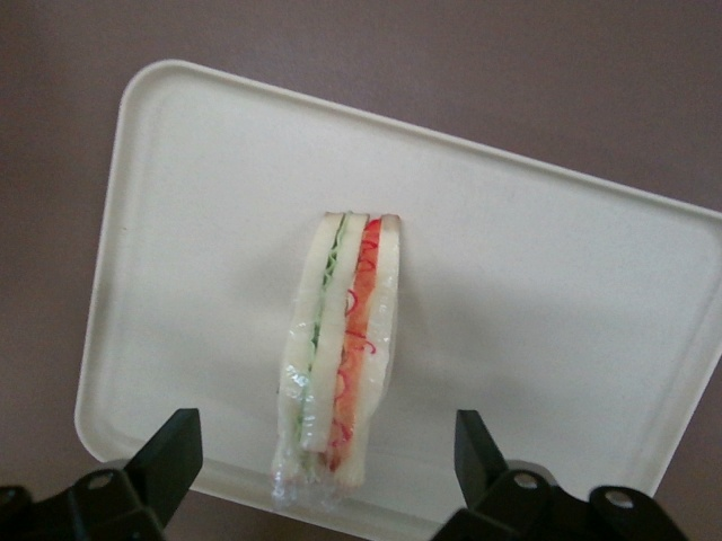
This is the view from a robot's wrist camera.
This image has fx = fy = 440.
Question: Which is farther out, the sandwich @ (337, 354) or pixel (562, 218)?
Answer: pixel (562, 218)

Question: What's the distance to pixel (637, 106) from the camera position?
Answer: 24.1 cm

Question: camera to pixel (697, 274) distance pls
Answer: 25.6 cm

